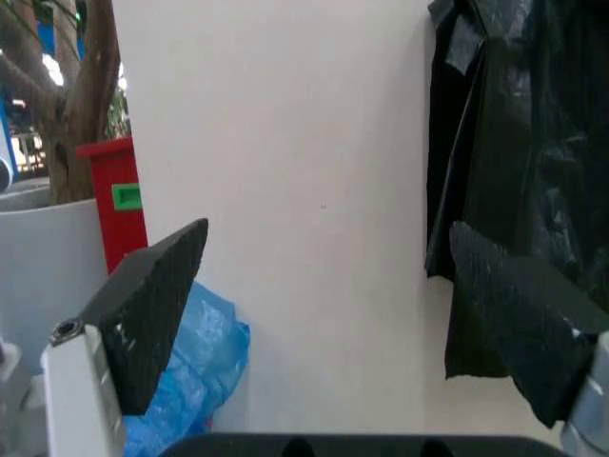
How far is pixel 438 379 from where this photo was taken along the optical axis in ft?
1.723

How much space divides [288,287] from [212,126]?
0.707 feet

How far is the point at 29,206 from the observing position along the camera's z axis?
0.872 metres

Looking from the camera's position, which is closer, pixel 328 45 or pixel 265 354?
pixel 328 45

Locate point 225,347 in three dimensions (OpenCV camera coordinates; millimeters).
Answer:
(-117, 135, 467)

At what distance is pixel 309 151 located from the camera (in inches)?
17.76

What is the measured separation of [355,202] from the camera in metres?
0.466

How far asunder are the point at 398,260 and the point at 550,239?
0.190 metres

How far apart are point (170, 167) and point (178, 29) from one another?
14.2cm

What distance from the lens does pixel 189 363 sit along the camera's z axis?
16.64 inches

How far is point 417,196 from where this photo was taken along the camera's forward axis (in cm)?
46.4

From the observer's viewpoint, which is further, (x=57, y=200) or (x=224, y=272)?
(x=57, y=200)

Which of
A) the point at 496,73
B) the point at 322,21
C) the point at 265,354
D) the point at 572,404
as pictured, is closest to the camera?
the point at 572,404

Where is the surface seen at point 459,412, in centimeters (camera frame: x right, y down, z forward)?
(27.4, 24.1, 53.7)

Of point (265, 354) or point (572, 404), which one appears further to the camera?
point (265, 354)

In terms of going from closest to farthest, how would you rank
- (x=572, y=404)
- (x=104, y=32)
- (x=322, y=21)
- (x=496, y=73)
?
(x=572, y=404) → (x=496, y=73) → (x=322, y=21) → (x=104, y=32)

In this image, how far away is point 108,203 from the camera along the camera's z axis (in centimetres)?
63.0

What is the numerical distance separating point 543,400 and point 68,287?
85.4cm

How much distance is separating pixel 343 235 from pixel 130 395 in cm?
41.2

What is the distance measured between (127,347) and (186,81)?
0.413 metres

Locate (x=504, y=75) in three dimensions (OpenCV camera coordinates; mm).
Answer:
(224, -127, 340)

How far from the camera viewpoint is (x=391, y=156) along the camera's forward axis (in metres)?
0.452

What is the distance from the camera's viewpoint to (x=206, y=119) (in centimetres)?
44.1
